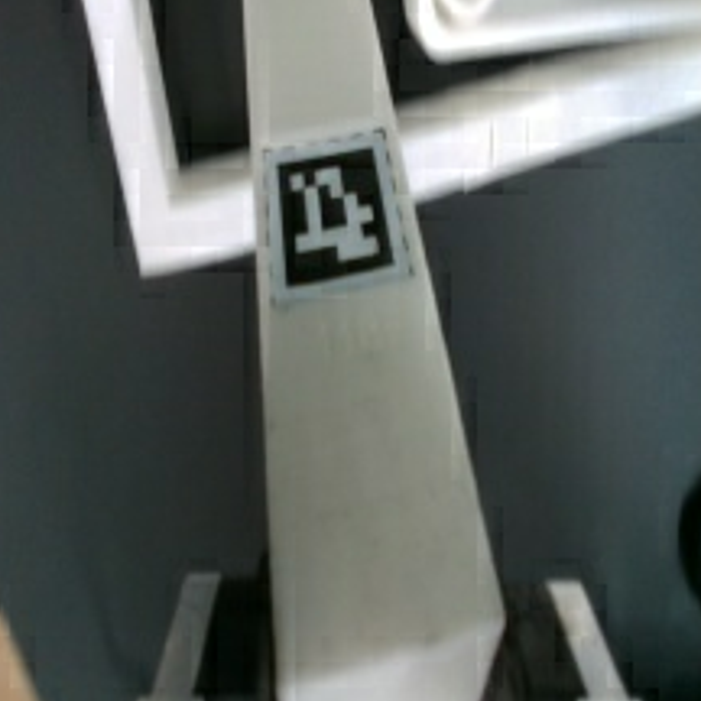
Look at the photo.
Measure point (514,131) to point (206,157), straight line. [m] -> 0.165m
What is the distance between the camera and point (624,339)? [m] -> 0.358m
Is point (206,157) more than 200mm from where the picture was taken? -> yes
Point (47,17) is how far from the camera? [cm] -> 25.2cm
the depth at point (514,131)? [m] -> 0.268m
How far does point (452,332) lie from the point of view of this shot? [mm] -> 336mm
